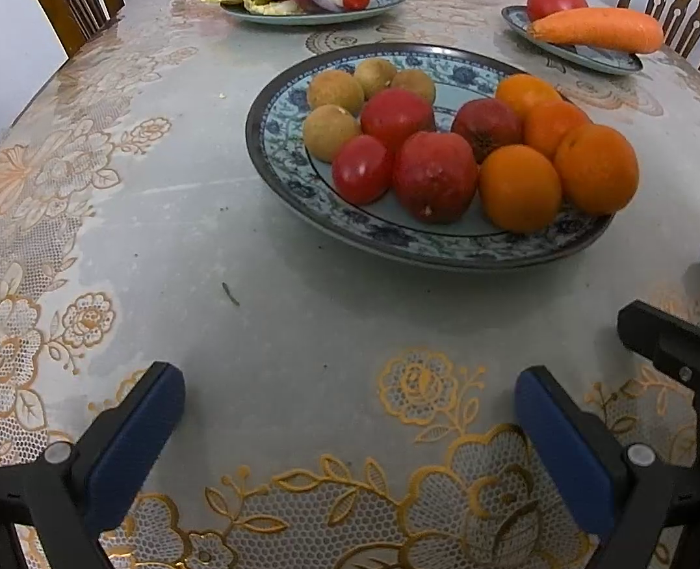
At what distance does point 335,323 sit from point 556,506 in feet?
0.305

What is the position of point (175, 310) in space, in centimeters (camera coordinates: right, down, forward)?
(-6.1, 1.0, 13.1)

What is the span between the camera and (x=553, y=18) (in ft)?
0.749

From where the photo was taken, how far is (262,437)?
0.354 ft

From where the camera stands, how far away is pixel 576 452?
7.2 centimetres

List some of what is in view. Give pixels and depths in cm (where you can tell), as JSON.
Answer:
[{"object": "large blue-patterned plate", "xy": [294, 201], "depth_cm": 13.3}, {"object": "small plate", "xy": [612, 61]}]

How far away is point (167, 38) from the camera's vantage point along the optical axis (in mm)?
285

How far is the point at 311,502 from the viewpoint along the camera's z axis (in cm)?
9.8

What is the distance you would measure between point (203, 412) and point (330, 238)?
78 mm

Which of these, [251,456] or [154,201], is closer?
[251,456]

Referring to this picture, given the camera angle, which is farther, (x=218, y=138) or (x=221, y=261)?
(x=218, y=138)

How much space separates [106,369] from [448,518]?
118mm

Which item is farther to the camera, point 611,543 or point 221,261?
point 221,261

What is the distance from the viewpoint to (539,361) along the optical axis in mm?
121

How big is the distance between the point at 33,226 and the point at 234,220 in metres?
0.115

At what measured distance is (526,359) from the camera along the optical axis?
0.122m

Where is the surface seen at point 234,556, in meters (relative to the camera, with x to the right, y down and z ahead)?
(-0.031, 0.075, 0.087)

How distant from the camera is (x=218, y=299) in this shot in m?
0.134
